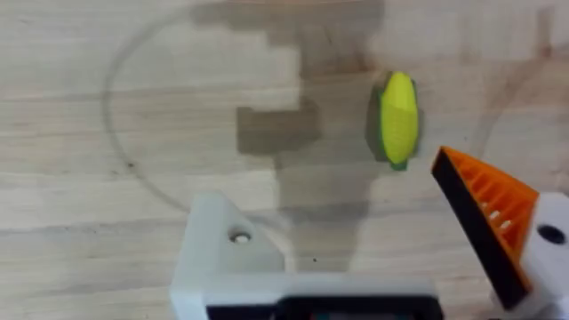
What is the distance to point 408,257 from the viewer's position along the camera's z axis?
0.303m

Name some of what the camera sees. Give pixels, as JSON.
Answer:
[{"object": "vegetable", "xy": [397, 119]}, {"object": "wooden desk", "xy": [133, 89]}, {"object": "holder", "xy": [226, 258]}]

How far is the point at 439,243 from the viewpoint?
0.983 feet
